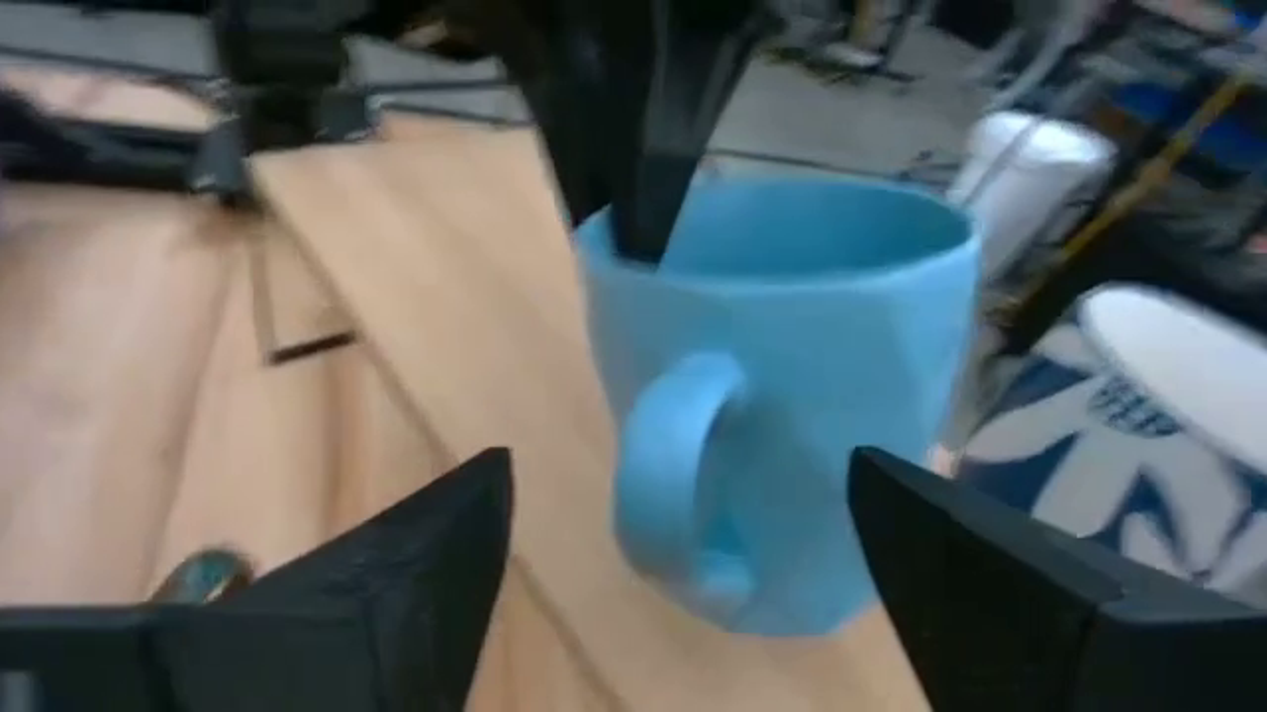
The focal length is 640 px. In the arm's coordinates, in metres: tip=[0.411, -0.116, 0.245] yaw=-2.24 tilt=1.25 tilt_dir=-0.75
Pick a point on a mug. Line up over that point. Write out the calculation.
Mug: pixel (780, 343)
Spot straight below the gripper: (689, 468)
Offset right in the image ≈ 0.014 m
Offset up in the image ≈ 0.018 m
Image right, in the arm's axes = (cos(yaw), sin(yaw)) = (cos(-2.24), sin(-2.24)) = (-0.620, -0.784)
Image up, in the arm's axes = (-sin(yaw), cos(yaw)) = (0.784, -0.620)
Move = offset right · image right + offset up · image up = 0.014 · (-0.620, -0.784) + 0.018 · (0.784, -0.620) = (0.005, -0.022) m
New position = tip + move = (0.411, -0.116) + (0.005, -0.022) = (0.416, -0.138) m
Length of the move = √(0.005² + (-0.022)²) = 0.023 m
Lined up to begin with (within 0.02 m)? 0.023 ≥ 0.02, so no
